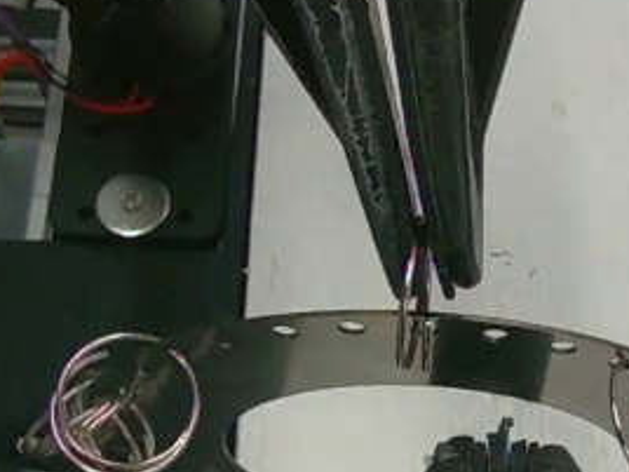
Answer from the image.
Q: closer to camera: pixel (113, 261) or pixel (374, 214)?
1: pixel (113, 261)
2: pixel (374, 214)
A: 2
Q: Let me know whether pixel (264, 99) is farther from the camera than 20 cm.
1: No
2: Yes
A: 2
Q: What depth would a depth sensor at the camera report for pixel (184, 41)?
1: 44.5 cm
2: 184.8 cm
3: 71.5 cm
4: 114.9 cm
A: 1
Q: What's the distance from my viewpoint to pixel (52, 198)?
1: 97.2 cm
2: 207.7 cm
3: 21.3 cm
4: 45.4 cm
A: 4
